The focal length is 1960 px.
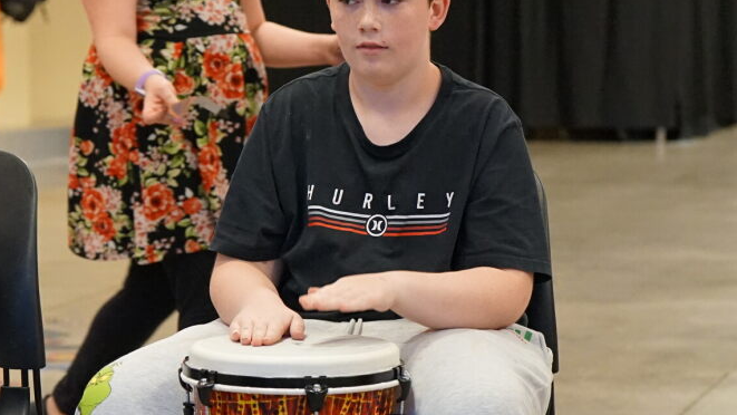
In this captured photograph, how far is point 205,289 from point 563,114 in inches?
299

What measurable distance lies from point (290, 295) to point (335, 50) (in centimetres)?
85

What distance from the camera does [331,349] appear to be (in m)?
2.30

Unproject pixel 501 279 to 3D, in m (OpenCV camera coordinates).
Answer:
(0.17, 0.09, 2.49)

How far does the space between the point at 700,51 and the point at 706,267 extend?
192 inches

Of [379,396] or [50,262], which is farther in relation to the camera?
[50,262]

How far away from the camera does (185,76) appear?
11.9ft

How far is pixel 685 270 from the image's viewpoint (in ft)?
21.6

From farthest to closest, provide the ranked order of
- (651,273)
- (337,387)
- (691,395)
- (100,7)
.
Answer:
(651,273)
(691,395)
(100,7)
(337,387)

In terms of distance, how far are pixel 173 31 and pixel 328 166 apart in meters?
1.09

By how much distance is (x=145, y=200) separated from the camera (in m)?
3.65

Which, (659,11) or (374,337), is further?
(659,11)

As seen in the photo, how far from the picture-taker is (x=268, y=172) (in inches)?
103

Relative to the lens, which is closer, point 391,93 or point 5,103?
point 391,93

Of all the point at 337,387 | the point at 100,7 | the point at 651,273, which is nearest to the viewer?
the point at 337,387

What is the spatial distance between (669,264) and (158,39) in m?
3.45

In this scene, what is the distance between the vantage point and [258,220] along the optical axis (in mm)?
2605

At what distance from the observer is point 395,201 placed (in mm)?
2566

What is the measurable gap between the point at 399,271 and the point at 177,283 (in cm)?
132

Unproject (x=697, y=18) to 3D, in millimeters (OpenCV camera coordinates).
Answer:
(1909, -1097, 11354)

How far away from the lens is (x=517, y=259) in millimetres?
2512

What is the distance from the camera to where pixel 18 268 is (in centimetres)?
276

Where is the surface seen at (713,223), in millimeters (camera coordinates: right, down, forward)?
(1360, 64, 7714)
